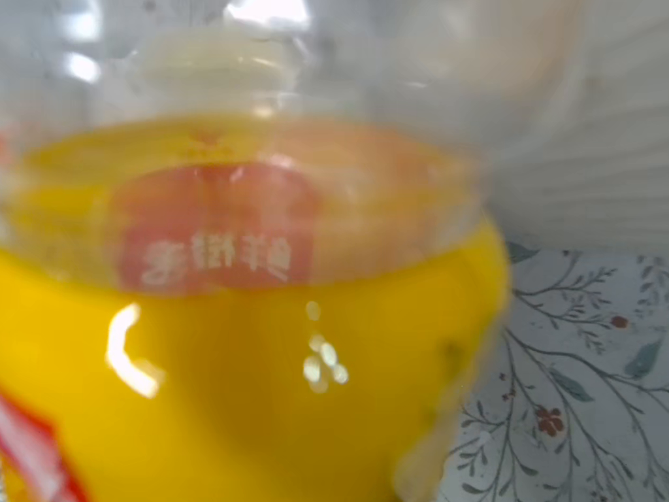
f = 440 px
Please tell me the depth of point (528, 475) as seen from the camera.
=> ~29.2 centimetres
For this image, is the camera closer to point (369, 450) or not, when compared with point (601, 292)? (yes/no)
=> Yes
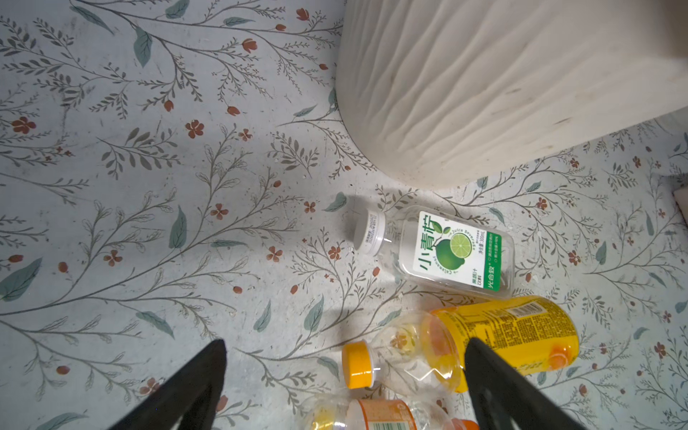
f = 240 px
Please tell me the depth of point (552, 202) as seen from the camera.
=> ~31.7 centimetres
For this image, is the camera closer to point (169, 37) or not, when compared with point (75, 152)? (yes/no)
=> No
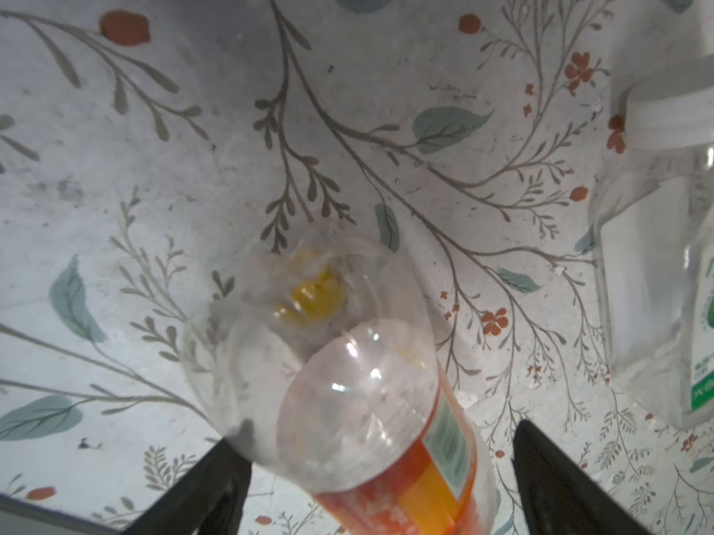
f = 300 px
Please tell me the depth of point (434, 145) as seen from the camera.
=> ~10.9 centimetres
